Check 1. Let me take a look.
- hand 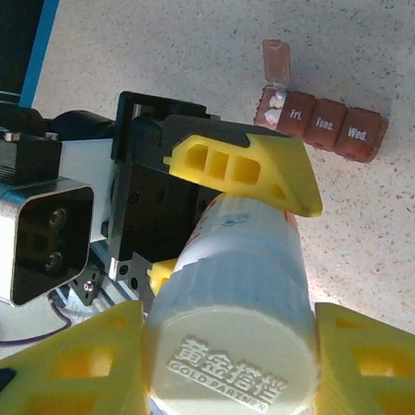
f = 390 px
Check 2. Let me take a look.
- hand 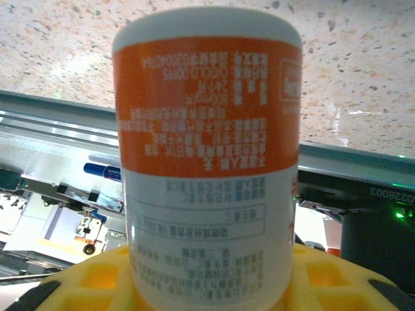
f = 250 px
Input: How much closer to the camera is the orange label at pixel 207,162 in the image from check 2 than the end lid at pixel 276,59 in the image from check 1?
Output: 0.279 m.
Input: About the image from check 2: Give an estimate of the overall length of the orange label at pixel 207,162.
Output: 0.042 m.
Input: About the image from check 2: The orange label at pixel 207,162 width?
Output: 0.026 m.
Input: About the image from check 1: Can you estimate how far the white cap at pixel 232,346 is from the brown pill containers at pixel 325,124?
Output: 0.262 m.
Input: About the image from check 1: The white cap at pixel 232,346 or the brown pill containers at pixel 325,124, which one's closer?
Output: The white cap.
